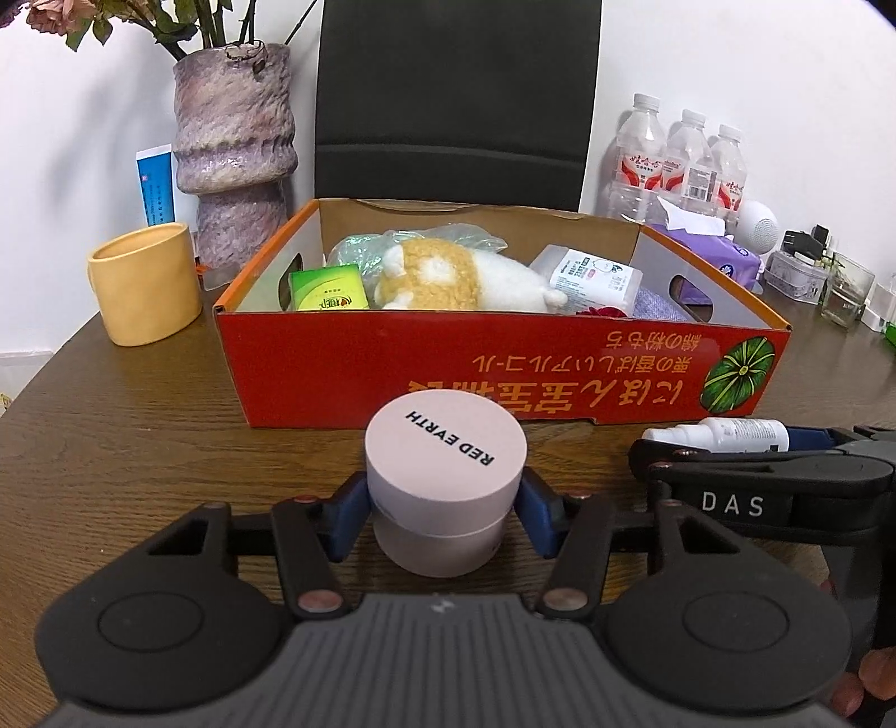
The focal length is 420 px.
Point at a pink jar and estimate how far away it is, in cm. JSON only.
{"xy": [446, 476], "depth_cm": 12.2}
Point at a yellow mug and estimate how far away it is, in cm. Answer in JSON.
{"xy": [146, 280], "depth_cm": 25.1}
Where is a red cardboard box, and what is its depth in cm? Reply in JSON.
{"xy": [504, 370], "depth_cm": 19.5}
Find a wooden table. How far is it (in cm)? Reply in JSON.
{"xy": [140, 437], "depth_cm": 19.3}
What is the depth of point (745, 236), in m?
0.463
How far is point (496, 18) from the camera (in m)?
0.267
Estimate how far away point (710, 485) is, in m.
0.112
